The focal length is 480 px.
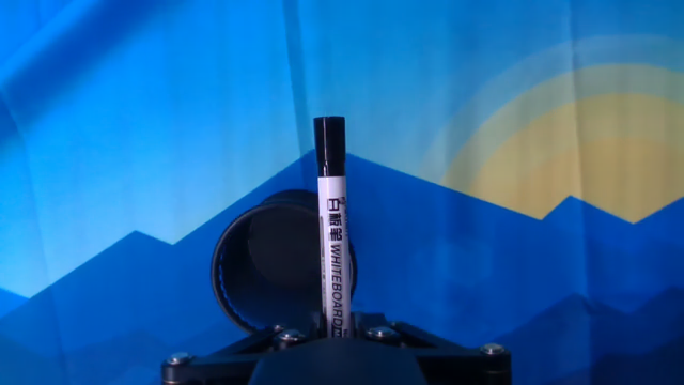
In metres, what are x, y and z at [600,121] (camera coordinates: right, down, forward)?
(0.192, -0.050, 0.365)

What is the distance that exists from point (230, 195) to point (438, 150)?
16.6 centimetres

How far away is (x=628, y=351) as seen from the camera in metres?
0.392

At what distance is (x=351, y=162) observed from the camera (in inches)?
14.67

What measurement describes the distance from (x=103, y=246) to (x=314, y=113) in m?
0.200

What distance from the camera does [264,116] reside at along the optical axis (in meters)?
0.368

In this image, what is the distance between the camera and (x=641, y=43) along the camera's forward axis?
0.355m

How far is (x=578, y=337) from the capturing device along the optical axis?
0.392 metres

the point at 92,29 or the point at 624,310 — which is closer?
the point at 92,29

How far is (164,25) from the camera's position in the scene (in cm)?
36.0

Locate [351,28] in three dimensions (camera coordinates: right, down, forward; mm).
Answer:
(4, -118, 358)

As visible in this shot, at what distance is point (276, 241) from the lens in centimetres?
33.7

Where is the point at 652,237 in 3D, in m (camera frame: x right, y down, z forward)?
(0.239, 0.039, 0.377)

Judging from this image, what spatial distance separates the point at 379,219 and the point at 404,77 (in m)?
0.111

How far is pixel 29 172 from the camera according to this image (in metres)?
0.378

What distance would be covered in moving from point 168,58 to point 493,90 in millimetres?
244

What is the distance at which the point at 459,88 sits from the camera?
362 mm

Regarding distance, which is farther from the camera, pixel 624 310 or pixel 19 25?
pixel 624 310

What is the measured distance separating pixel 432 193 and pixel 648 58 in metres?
0.185

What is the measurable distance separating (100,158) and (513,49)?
0.323 meters
